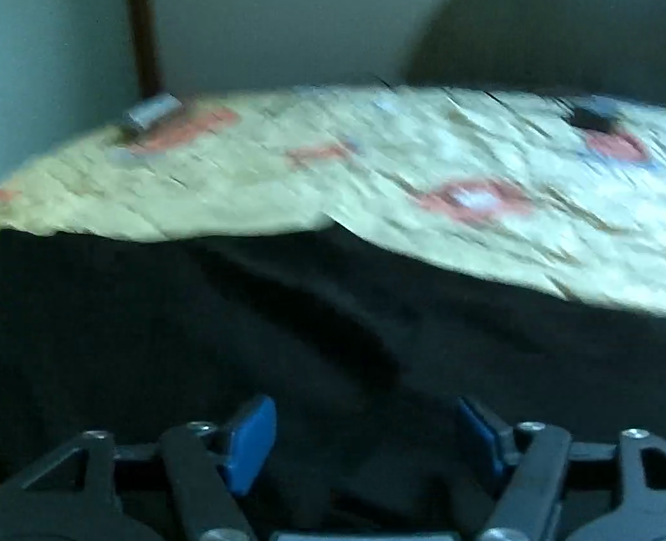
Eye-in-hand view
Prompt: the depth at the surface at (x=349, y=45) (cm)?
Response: approx. 115.6 cm

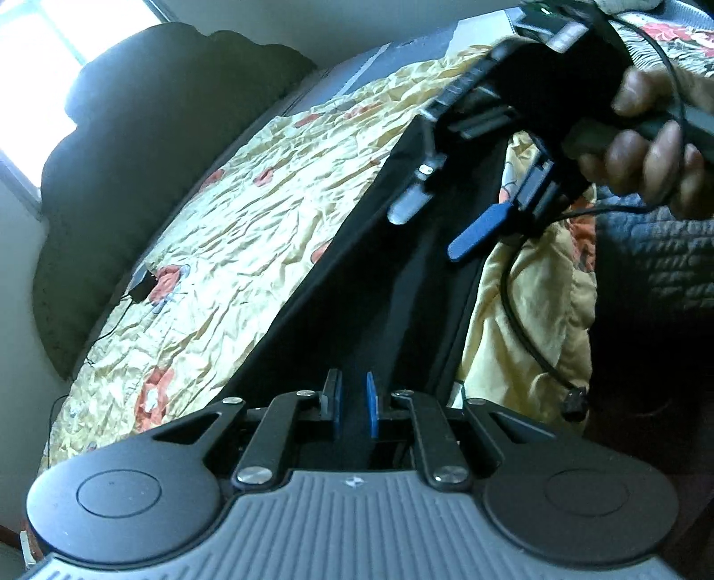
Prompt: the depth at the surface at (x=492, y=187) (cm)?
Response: approx. 25.2 cm

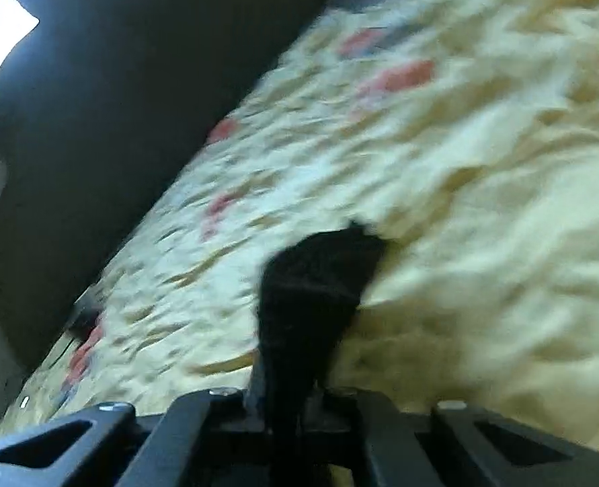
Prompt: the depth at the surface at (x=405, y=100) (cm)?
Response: approx. 33.0 cm

